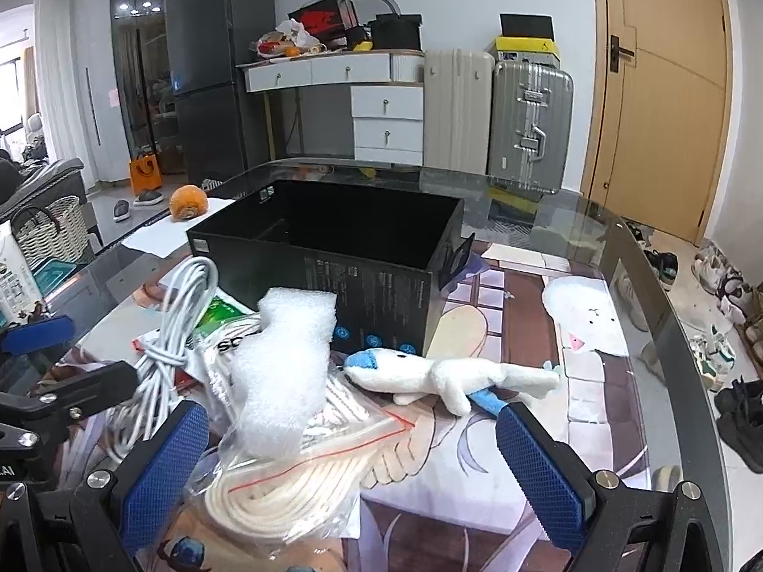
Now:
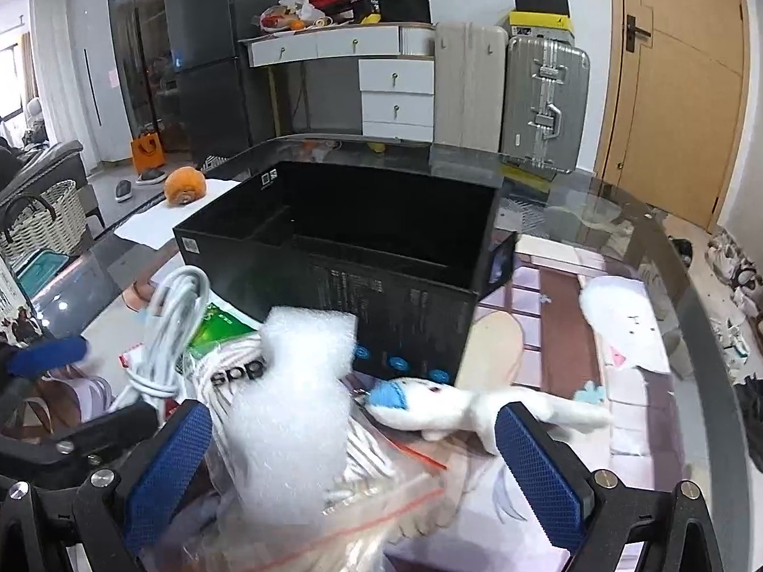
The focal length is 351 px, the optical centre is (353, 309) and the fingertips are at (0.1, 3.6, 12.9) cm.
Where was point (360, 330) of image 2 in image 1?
[340, 306]
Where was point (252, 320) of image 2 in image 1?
[251, 310]
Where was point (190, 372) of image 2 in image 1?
[198, 347]
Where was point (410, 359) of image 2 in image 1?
[382, 335]
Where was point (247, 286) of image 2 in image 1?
[250, 286]
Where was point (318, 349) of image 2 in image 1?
[305, 318]
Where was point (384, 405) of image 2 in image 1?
[358, 366]
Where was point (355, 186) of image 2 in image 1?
[344, 201]
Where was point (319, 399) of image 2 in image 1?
[304, 356]
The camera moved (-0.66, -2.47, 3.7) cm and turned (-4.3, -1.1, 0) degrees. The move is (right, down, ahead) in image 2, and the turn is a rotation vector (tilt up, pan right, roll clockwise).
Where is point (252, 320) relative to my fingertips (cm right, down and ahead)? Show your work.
Same point in image 1: (251, 310)
Lens distortion: small
Corrected for the turn = (251, 310) rotated by (4.3, 1.1, 0) degrees = (258, 284)
Parallax in y = 284 - 320 = -36 px
Pixels from centre = 284 - 309 = -25 px
Depth = (focal length · move down - pixels from centre · move ahead) / parallax = (351 · (-2.47) - (-25) · 3.7) / (-36) = (-866.97 - (-92.5)) / (-36) = -774.47 / (-36) = 21.5 cm
Right of the camera ≈ -6.4 cm
Down from the camera ≈ 0.7 cm
From the fingertips = (right, down, depth) - fingertips = (-6.4, 0.7, 21.5) - (0.1, 3.6, 12.9) = (-6.5, -2.9, 8.6) cm
Is that point where the fingertips would close? no
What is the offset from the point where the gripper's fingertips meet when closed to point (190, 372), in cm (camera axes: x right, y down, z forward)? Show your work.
Same point in image 1: (198, 347)
Lens distortion: significant, but it mostly cancels in the depth
Corrected for the turn = (198, 347) rotated by (4.3, 1.1, 0) degrees = (207, 320)
Parallax in y = 320 - 372 = -52 px
Pixels from centre = 320 - 309 = 11 px
Depth = (focal length · move down - pixels from centre · move ahead) / parallax = (351 · (-2.47) - 11 · 3.7) / (-52) = (-866.97 - 40.7) / (-52) = -907.67 / (-52) = 17.5 cm
Right of the camera ≈ -8.9 cm
Down from the camera ≈ 3.5 cm
From the fingertips = (right, down, depth) - fingertips = (-8.9, 3.5, 17.5) - (0.1, 3.6, 12.9) = (-9.0, -0.1, 4.6) cm
Is that point where the fingertips would close? no
